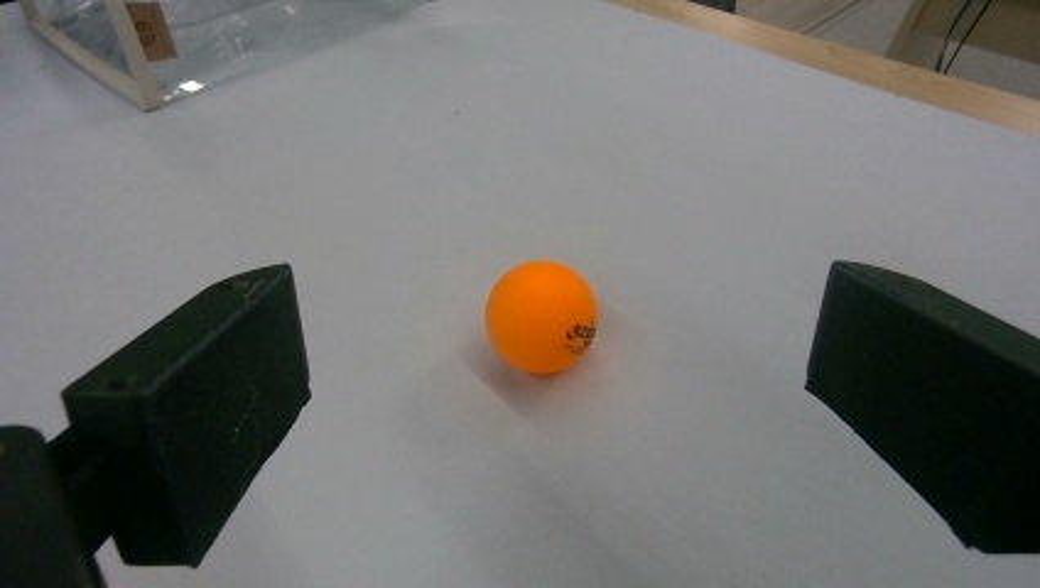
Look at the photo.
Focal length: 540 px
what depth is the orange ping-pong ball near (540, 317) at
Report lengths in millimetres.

177 mm

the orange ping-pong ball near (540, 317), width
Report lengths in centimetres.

3.8 cm

